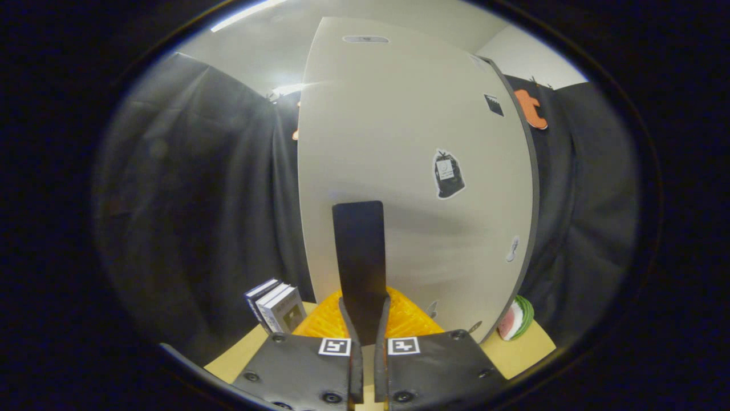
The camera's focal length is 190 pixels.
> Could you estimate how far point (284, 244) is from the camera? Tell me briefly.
Maybe 838 mm.
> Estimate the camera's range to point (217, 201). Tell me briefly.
Estimated at 555 mm.
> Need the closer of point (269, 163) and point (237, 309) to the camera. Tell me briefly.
Point (237, 309), it seems.
